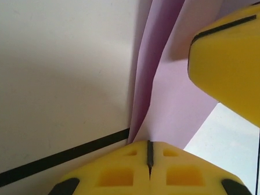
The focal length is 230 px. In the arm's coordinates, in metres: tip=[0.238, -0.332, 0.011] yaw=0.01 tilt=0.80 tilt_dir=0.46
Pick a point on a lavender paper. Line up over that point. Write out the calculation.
Lavender paper: pixel (178, 94)
Spot straight below the gripper: (144, 149)
Offset right in the image ≈ 0.020 m
Offset up in the image ≈ 0.020 m
Image right, in the arm's axes = (cos(yaw), sin(yaw)) = (cos(0.01), sin(0.01)) = (1.000, 0.010)
Image up, in the arm's axes = (-sin(yaw), cos(yaw)) = (-0.010, 1.000)
Move = offset right × image right + offset up × image up = 0.020 × (1.000, 0.010) + 0.020 × (-0.010, 1.000) = (0.020, 0.020) m
Target = tip + move = (0.238, -0.332) + (0.020, 0.020) = (0.258, -0.312) m
Length of the move = √(0.020² + 0.020²) = 0.028 m
Lined up before moving (within 0.02 m)? 0.028 ≥ 0.02, so no
